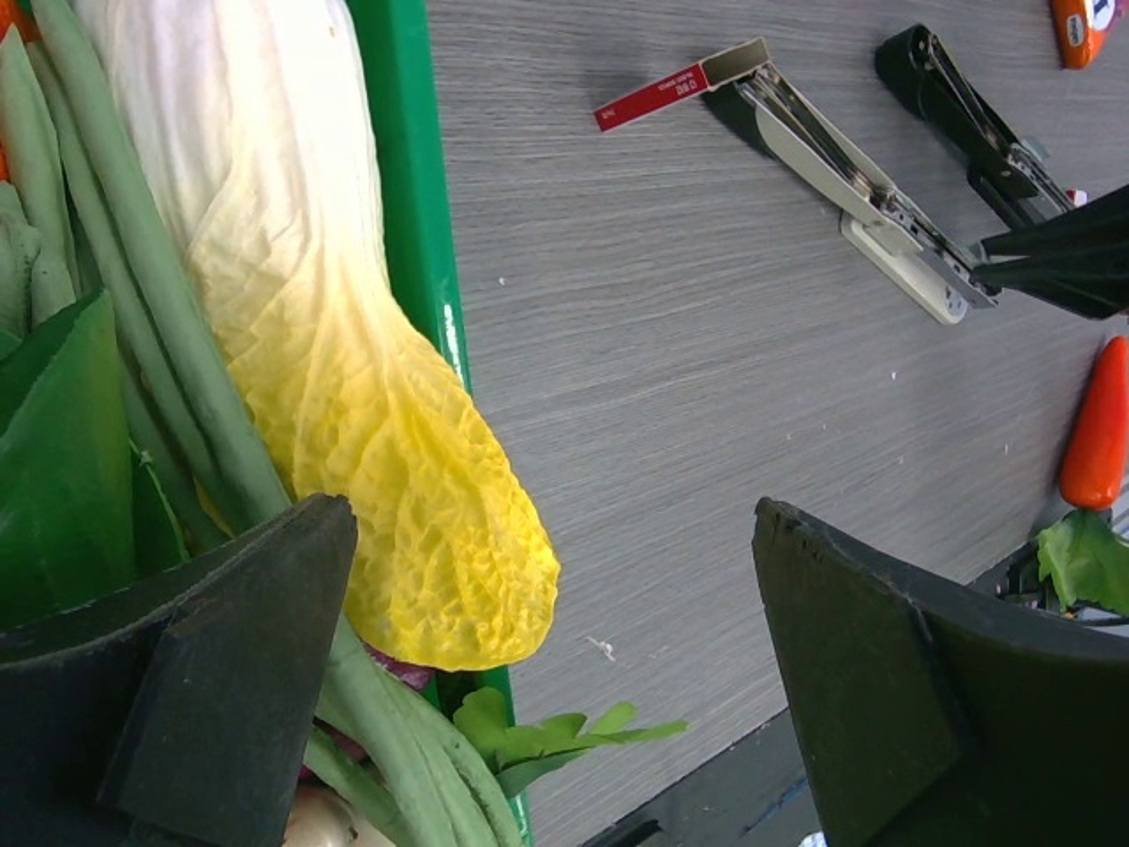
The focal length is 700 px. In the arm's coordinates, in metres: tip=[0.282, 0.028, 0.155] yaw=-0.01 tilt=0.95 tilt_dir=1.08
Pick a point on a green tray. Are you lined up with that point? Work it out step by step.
Green tray: pixel (394, 39)
Spot straight below the gripper: (468, 486)
Offset right in the picture ~ -0.004 m
Offset up in the picture ~ 0.129 m
Picture right, in the arm's axes = (cos(yaw), sin(yaw)) = (cos(-0.01), sin(-0.01)) = (1.000, -0.010)
Picture up, in the arm's axes = (-sin(yaw), cos(yaw)) = (0.010, 1.000)
Move = offset right * picture right + offset up * picture up = -0.004 * (1.000, -0.010) + 0.129 * (0.010, 1.000) = (-0.003, 0.129) m
New position = tip + move = (0.282, 0.028) + (-0.003, 0.129) = (0.279, 0.157) m
Length of the move = sqrt((-0.003)**2 + 0.129**2) = 0.129 m
Lined up (within 0.02 m)? 0.129 >= 0.02, so no
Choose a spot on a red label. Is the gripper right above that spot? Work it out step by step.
Red label: pixel (688, 83)
Spot straight below the gripper: (468, 486)
Offset right in the picture ~ 0.115 m
Offset up in the picture ~ 0.143 m
Picture right, in the arm's axes = (cos(yaw), sin(yaw)) = (cos(-0.01), sin(-0.01)) = (1.000, -0.010)
Picture up, in the arm's axes = (-sin(yaw), cos(yaw)) = (0.010, 1.000)
Move = offset right * picture right + offset up * picture up = 0.115 * (1.000, -0.010) + 0.143 * (0.010, 1.000) = (0.116, 0.142) m
New position = tip + move = (0.282, 0.028) + (0.116, 0.142) = (0.398, 0.170) m
Length of the move = sqrt(0.116**2 + 0.142**2) = 0.183 m
Lined up (within 0.02 m)? 0.183 >= 0.02, so no
